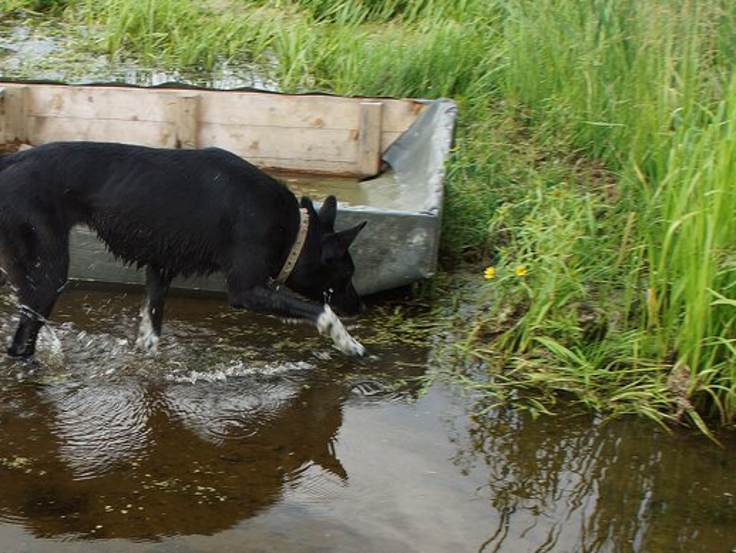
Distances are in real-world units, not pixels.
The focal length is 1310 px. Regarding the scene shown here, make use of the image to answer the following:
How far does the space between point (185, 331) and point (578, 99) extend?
249cm

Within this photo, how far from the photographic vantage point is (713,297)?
5419 millimetres

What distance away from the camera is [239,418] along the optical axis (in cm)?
536

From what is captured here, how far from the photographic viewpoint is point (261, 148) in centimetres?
816

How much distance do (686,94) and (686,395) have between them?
1.35 meters

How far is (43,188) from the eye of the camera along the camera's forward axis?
545 centimetres

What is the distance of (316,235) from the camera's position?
231 inches

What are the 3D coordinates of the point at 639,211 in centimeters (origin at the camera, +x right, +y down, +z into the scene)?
(122, -29, 623)

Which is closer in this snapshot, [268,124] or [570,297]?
[570,297]

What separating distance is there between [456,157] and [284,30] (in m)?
3.61

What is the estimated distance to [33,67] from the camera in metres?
10.2

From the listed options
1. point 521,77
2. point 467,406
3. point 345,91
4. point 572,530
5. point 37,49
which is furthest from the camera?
point 37,49

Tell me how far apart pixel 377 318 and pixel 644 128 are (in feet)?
4.88

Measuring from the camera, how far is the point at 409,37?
10117 millimetres

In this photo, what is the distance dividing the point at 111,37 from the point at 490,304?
550 cm

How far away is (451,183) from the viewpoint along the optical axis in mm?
7275

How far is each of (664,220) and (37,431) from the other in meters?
2.75

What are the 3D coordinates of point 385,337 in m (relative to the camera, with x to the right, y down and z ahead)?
(0.07, 0.28, 6.20)

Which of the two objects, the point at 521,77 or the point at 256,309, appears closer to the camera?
the point at 256,309

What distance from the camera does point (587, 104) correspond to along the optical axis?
689cm

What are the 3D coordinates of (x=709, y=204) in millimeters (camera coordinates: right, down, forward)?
(1330, -279, 5437)

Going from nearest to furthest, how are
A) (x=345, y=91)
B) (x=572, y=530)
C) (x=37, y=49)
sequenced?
(x=572, y=530) < (x=345, y=91) < (x=37, y=49)

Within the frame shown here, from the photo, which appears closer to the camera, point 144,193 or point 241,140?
point 144,193
